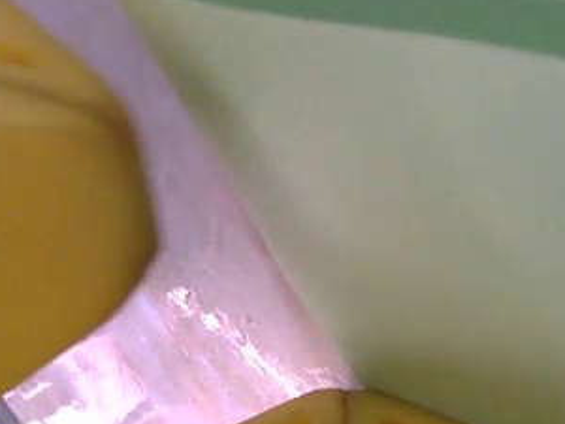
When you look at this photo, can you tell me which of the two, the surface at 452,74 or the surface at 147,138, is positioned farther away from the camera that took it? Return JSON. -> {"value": "surface at 147,138"}
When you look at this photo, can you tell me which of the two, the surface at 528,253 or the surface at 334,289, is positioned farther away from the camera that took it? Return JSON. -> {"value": "surface at 334,289"}
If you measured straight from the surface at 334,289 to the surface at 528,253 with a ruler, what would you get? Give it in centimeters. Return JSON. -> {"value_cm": 3}
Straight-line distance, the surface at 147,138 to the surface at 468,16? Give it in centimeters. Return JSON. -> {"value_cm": 6}
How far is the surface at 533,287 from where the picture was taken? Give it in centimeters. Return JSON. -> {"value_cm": 7}
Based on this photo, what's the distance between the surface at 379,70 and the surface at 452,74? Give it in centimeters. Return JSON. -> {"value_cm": 1}
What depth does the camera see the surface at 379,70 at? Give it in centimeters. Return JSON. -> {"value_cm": 7}
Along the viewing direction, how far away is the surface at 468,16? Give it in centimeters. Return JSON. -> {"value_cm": 6}
